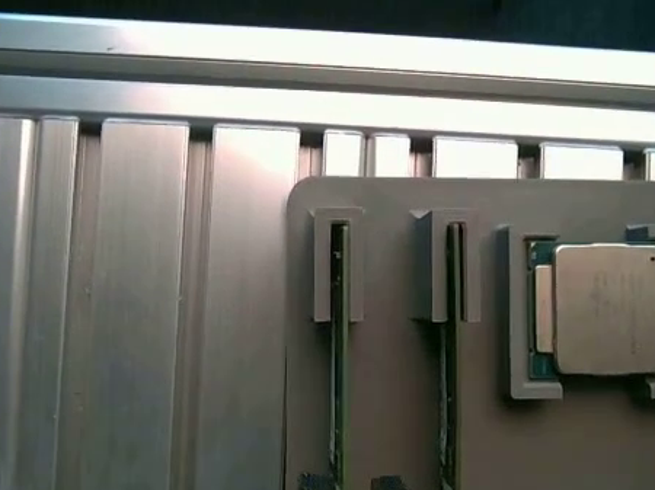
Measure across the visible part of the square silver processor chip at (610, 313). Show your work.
Actual size: about 4.3 cm
Opposite edges: (610, 245), (610, 375)
Size in the image = 375 - 245 = 130 px
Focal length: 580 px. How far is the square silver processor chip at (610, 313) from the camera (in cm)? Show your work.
Distance = focal length * actual size / size in the image = 580 * 4.3 / 130 = 19.2 cm
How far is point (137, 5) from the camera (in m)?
1.056
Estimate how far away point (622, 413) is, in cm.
19.8
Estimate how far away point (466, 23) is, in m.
1.088
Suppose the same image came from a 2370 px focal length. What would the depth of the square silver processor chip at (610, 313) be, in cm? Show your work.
Distance = focal length * actual size / size in the image = 2370 * 4.3 / 130 = 78.4 cm
